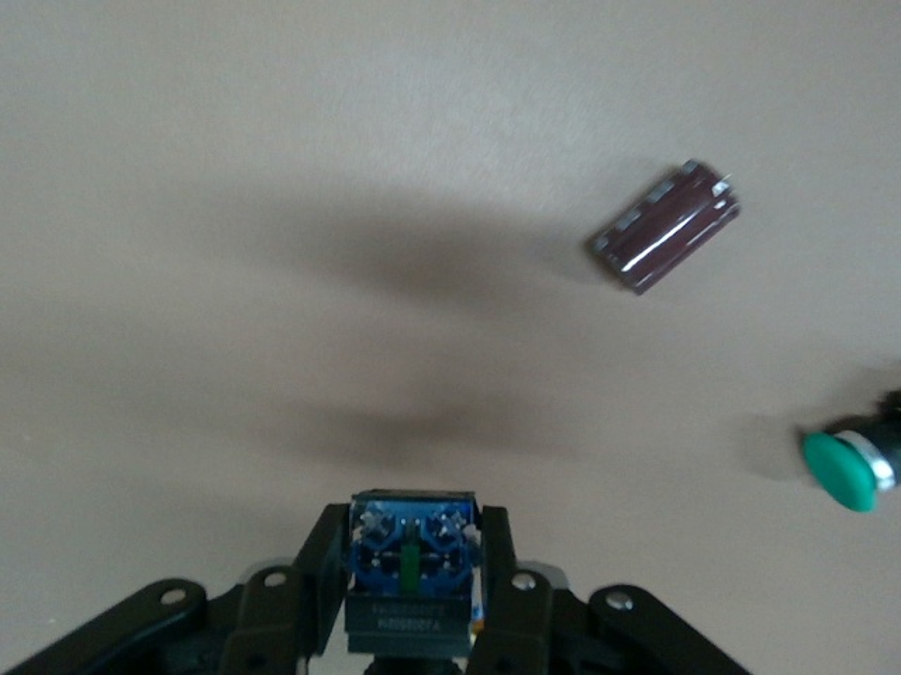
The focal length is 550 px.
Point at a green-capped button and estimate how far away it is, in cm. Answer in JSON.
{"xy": [845, 471], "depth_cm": 23.8}
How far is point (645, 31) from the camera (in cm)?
21.5
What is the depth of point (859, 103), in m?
0.22
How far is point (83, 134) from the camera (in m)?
0.23
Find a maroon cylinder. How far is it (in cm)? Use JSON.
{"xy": [665, 229], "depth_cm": 21.2}
